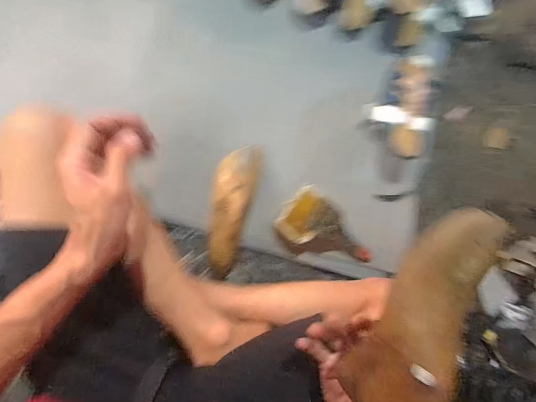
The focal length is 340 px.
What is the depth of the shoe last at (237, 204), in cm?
62.8
